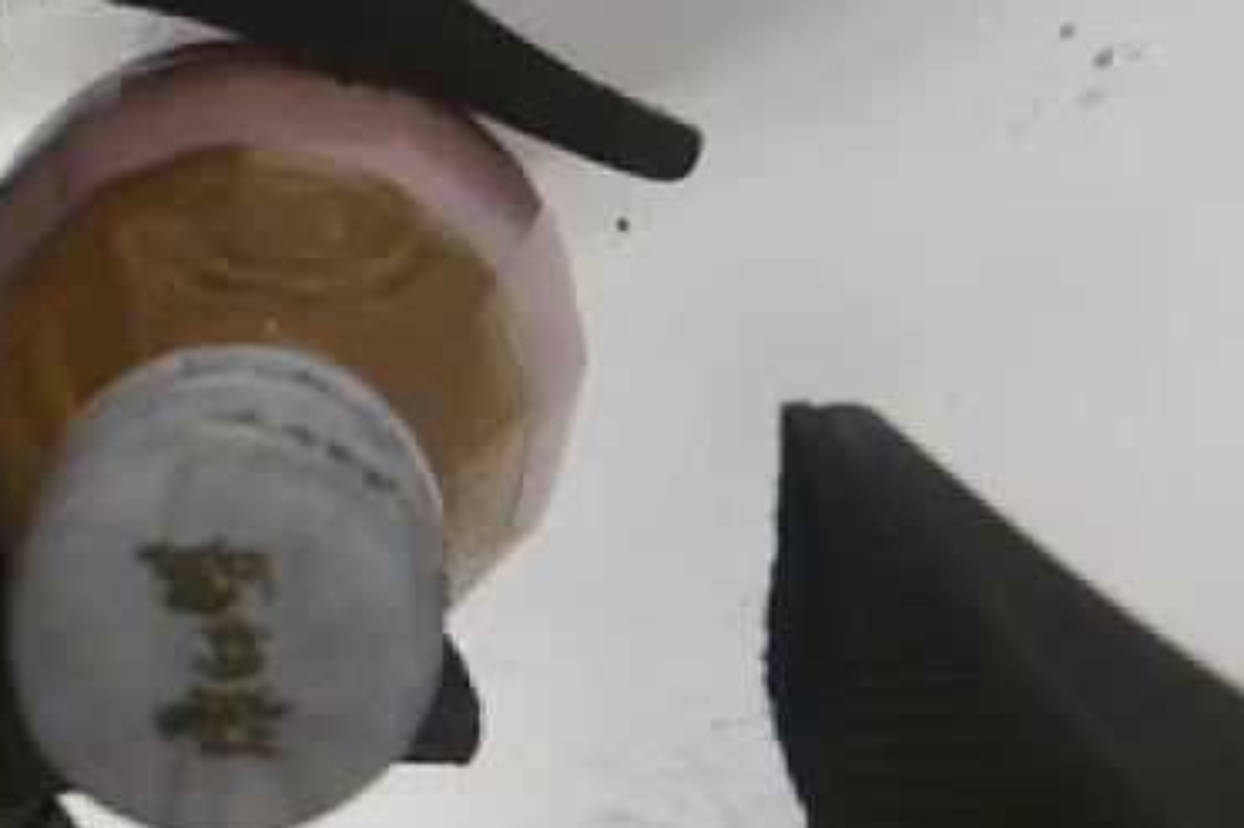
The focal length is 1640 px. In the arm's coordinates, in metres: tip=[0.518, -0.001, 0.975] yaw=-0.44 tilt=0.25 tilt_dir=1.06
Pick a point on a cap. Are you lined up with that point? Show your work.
Cap: at (226, 605)
Where the gripper would land: (381, 542)
Gap right in the image ≈ -0.010 m
Gap up in the image ≈ 0.006 m (as if seen from straight overhead; perspective puts the point's pixel below the landing spot)
Image right, in the arm's axes = (cos(yaw), sin(yaw)) = (cos(-0.44), sin(-0.44)) = (0.905, -0.426)
Image up, in the arm's axes = (-sin(yaw), cos(yaw)) = (0.426, 0.905)
Move = gap right × image right + gap up × image up = -0.010 × (0.905, -0.426) + 0.006 × (0.426, 0.905) = (-0.006, 0.010) m
Target = tip + move = (0.518, -0.001) + (-0.006, 0.010) = (0.512, 0.009) m
Distance to move = √((-0.006)² + 0.010²) = 0.012 m
Lined up (within 0.02 m)? 0.012 < 0.02, so yes
